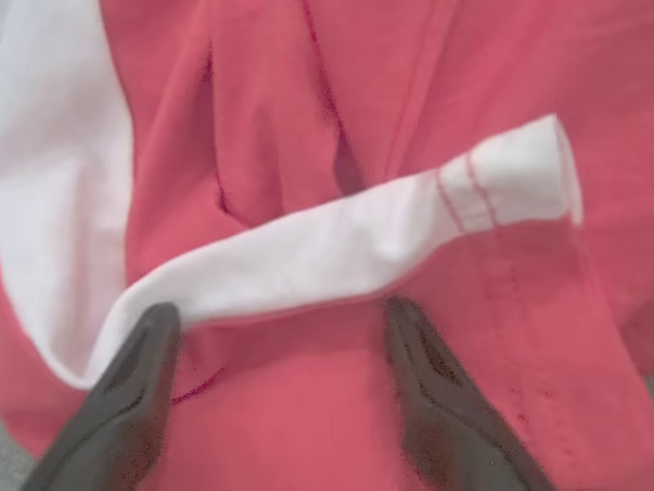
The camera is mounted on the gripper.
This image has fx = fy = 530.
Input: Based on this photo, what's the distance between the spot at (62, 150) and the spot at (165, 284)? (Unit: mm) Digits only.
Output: 41
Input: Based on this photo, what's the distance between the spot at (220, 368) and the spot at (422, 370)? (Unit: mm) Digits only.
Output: 42
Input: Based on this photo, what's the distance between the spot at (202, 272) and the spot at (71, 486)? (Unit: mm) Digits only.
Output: 45
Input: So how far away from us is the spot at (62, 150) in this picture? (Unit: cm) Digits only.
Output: 11.1
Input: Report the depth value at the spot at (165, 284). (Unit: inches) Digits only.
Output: 3.9
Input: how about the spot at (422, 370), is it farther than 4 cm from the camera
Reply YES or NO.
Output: YES
